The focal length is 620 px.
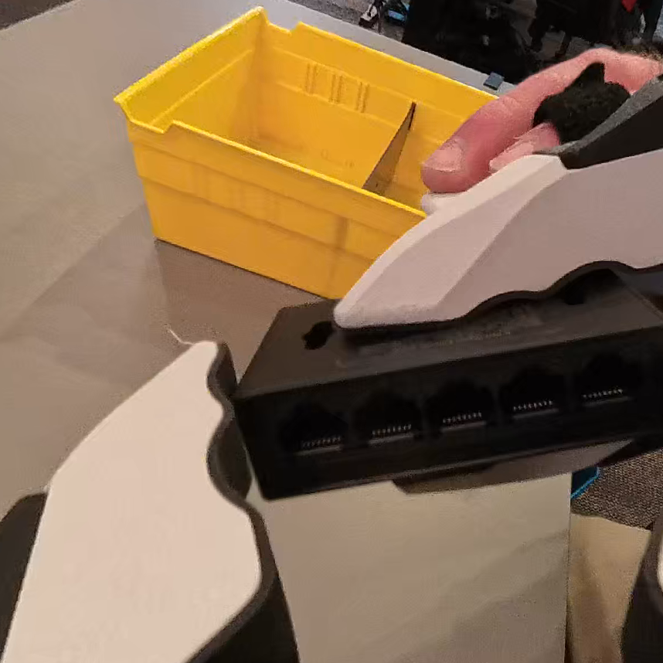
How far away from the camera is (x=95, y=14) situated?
728mm

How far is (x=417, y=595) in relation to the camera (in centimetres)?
31.2

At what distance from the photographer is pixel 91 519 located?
0.087m

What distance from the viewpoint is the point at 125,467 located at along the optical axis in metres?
0.095

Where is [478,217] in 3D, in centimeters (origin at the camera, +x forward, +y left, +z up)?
(12.4, -3.1, 2.2)

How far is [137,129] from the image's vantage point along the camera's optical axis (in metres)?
0.419

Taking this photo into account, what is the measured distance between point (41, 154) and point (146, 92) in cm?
14.8

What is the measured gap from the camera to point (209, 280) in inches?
18.34

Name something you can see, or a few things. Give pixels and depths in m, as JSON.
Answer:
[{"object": "black switch", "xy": [458, 411], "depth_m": 0.120}, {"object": "yellow bin", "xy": [281, 162], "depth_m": 0.396}]

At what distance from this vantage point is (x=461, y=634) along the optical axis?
299mm

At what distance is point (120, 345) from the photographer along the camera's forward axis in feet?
1.354

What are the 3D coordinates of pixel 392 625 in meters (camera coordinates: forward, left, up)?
(0.300, -0.033, -0.149)
